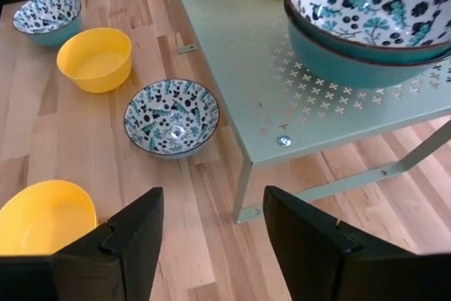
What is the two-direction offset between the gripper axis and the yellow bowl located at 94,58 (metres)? 0.181 m to the left, then 0.041 m up.
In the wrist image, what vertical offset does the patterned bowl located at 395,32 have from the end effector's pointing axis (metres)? 0.069 m up.
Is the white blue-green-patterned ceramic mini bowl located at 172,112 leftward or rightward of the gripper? Left.
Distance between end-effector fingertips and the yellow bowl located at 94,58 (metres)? 0.446 m.
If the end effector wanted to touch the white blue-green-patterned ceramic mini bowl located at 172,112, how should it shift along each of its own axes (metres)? 0.037 m to the left, then 0.029 m down, then 0.289 m forward.
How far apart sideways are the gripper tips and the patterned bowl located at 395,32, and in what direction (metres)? 0.149 m to the right.
